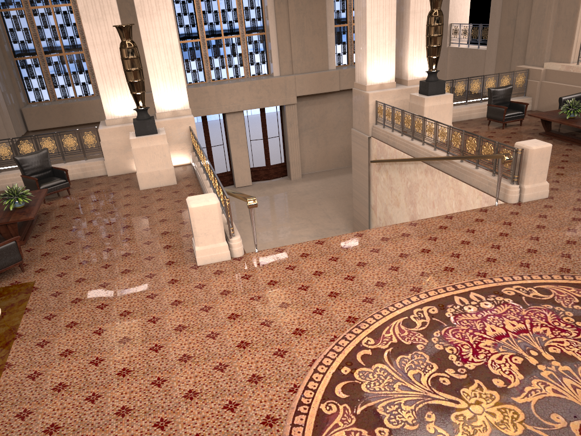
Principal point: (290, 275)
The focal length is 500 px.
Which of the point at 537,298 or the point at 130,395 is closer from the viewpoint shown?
the point at 130,395

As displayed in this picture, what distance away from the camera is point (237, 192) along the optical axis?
754 cm

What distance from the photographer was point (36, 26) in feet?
50.2

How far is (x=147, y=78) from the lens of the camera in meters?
16.2

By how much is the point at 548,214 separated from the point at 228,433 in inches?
219

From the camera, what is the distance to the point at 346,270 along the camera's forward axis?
238 inches

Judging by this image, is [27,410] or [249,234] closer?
[27,410]

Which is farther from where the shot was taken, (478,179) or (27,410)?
(478,179)

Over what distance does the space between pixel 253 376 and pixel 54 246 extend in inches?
179

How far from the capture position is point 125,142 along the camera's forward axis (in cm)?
1031

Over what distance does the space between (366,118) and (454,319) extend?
7861 mm

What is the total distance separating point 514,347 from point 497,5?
42.3ft

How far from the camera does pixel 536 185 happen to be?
741 centimetres

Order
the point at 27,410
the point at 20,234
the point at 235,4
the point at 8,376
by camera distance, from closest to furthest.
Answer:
the point at 27,410
the point at 8,376
the point at 20,234
the point at 235,4

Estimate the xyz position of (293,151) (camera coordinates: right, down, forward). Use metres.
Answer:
(0.11, -4.56, 18.36)

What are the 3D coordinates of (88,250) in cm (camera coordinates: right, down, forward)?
(-292, -37, 721)

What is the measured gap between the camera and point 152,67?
397 inches

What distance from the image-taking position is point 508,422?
3769 mm

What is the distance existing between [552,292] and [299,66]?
14.4 metres

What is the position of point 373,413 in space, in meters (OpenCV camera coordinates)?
(0.66, 1.09, 3.96)

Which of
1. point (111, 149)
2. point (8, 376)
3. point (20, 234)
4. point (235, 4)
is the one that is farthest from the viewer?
point (235, 4)

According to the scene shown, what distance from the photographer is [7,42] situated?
15.1 m

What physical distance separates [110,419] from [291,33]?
15.8 meters
